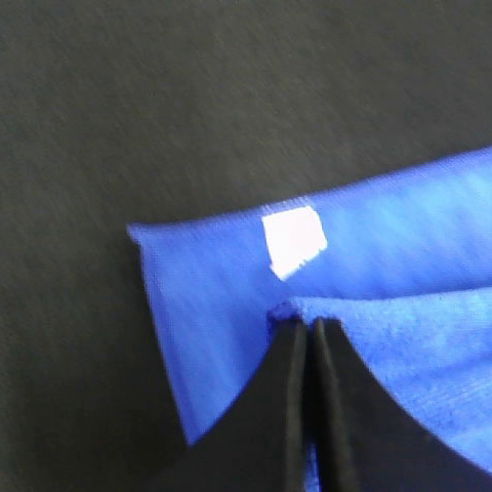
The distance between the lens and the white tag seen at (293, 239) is 23.8 centimetres.
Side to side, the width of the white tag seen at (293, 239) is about 2.8 centimetres.
